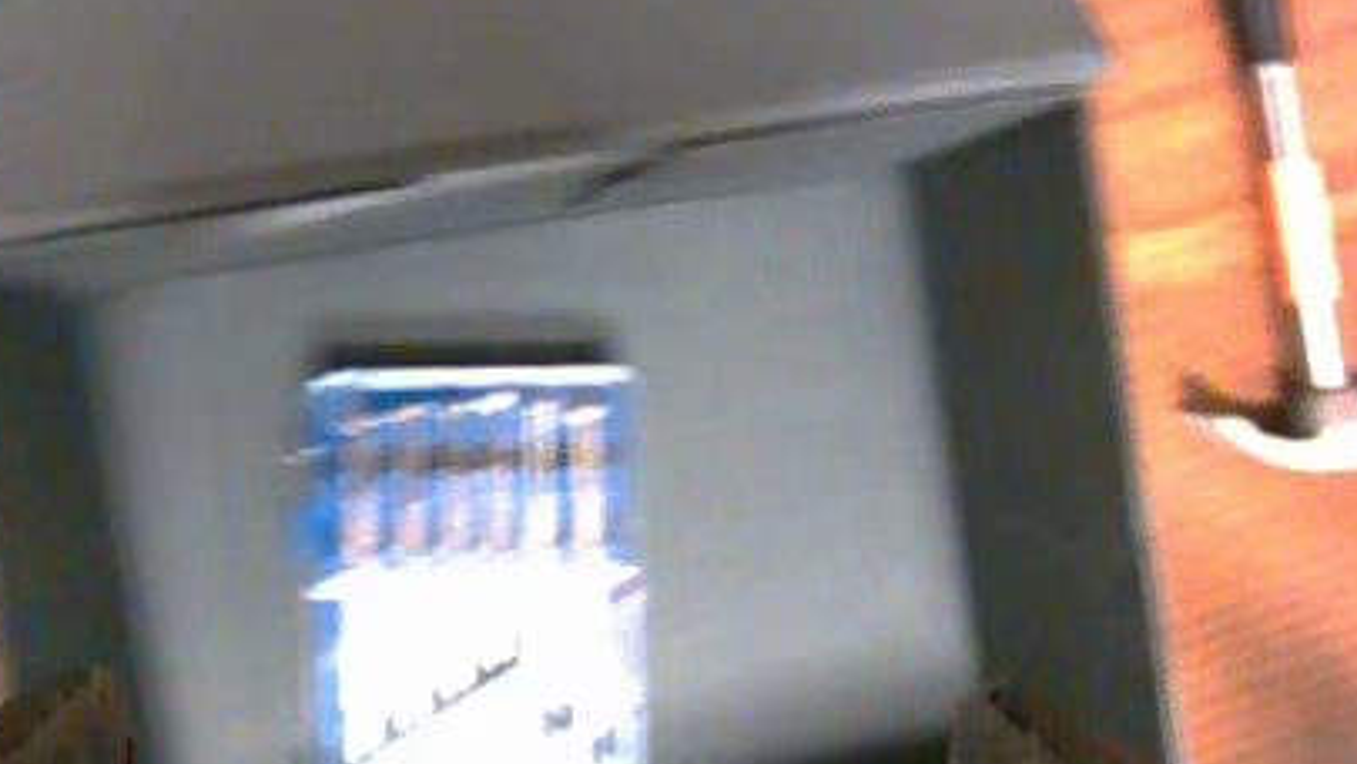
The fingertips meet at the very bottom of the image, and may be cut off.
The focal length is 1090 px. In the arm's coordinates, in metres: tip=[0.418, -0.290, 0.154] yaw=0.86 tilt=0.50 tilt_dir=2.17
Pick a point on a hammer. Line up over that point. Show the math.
Hammer: at (1338, 420)
Going straight down, the gripper lands at: (449, 518)
Offset right in the image ≈ 0.220 m
Offset up in the image ≈ 0.023 m
Image right, in the arm's axes = (cos(yaw), sin(yaw)) = (cos(0.86), sin(0.86)) = (0.652, 0.758)
Image up, in the arm's axes = (-sin(yaw), cos(yaw)) = (-0.758, 0.652)
Move = offset right · image right + offset up · image up = 0.220 · (0.652, 0.758) + 0.023 · (-0.758, 0.652) = (0.126, 0.182) m
New position = tip + move = (0.418, -0.290) + (0.126, 0.182) = (0.544, -0.108) m
Distance to move = √(0.126² + 0.182²) = 0.221 m
Already lined up (within 0.02 m)? 0.221 ≥ 0.02, so no
